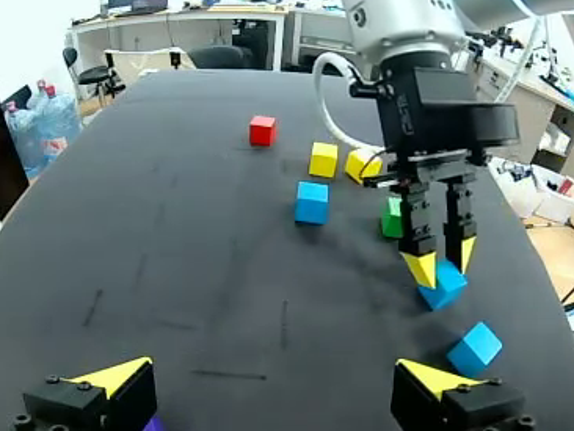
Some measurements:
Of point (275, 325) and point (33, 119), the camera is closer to point (275, 325).
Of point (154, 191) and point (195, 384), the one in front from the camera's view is point (195, 384).
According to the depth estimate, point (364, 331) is 9.9 in from the camera.
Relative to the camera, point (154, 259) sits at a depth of 11.3 in.
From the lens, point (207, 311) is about 10.0 in away.
